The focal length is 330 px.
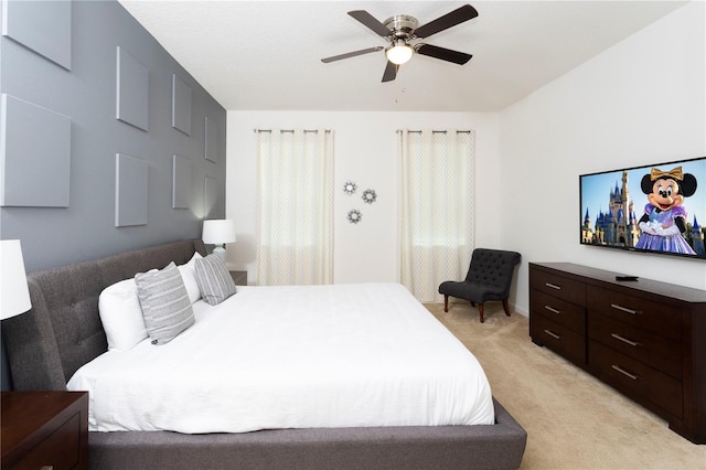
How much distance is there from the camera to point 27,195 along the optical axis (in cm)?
155

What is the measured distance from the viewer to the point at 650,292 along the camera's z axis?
213 centimetres

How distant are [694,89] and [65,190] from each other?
159 inches

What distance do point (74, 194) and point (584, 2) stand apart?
3552 mm

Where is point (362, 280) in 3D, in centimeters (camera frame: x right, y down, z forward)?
(14, 68, 487)

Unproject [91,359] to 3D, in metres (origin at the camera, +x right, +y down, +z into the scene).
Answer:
(-1.33, 0.63, 1.68)

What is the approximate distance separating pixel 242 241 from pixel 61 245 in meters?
2.98

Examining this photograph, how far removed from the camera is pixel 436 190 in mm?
4832

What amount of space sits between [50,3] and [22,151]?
0.80 metres

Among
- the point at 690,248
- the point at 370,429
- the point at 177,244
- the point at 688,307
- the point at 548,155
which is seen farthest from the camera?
the point at 548,155

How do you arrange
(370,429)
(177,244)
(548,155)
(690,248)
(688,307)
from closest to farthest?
(370,429) < (688,307) < (690,248) < (177,244) < (548,155)

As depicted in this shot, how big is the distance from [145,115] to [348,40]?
174 cm

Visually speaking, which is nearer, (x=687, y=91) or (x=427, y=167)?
(x=687, y=91)

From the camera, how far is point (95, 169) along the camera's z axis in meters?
2.02

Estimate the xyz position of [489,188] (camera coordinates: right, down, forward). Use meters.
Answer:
(2.04, -0.70, 4.94)

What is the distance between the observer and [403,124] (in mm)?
4832

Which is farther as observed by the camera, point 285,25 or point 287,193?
point 287,193

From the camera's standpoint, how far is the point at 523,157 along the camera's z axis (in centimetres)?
433

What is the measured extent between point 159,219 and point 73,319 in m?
1.39

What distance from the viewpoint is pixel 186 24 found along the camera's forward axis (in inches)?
101

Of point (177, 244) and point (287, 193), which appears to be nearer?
point (177, 244)

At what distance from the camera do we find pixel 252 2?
2312mm

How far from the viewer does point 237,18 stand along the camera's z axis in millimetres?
2484
